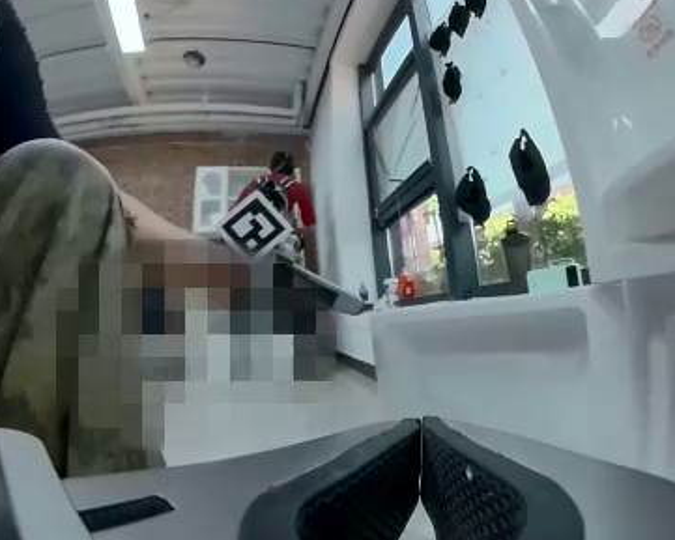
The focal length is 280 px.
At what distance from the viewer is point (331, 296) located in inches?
13.33

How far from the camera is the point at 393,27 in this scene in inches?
72.89

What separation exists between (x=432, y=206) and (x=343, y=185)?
36.77 inches

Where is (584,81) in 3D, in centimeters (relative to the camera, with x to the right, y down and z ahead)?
(17.6, -15.4, 14.1)

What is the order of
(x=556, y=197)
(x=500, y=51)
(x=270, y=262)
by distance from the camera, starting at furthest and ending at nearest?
1. (x=500, y=51)
2. (x=556, y=197)
3. (x=270, y=262)

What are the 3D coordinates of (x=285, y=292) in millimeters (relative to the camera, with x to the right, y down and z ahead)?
(-61, 26, 338)

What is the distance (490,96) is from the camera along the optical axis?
0.966m

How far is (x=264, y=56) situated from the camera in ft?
8.708

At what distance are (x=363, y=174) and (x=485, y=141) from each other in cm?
130.3

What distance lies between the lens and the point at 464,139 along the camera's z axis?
1151 millimetres

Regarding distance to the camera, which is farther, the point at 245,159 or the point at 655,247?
the point at 245,159

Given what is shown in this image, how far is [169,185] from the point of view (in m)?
3.015

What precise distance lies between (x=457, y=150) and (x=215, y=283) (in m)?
1.261

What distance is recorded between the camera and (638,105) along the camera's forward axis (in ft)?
0.337

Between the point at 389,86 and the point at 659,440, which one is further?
the point at 389,86

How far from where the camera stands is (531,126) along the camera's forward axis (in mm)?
786

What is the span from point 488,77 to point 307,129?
2719 mm

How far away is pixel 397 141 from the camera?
68.95 inches

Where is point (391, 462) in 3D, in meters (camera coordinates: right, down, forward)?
(0.016, 0.068, 0.086)

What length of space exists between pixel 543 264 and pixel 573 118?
2.701 feet

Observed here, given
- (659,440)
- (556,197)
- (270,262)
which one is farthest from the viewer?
(556,197)

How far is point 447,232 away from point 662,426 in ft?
3.865

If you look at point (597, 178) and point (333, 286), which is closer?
point (597, 178)
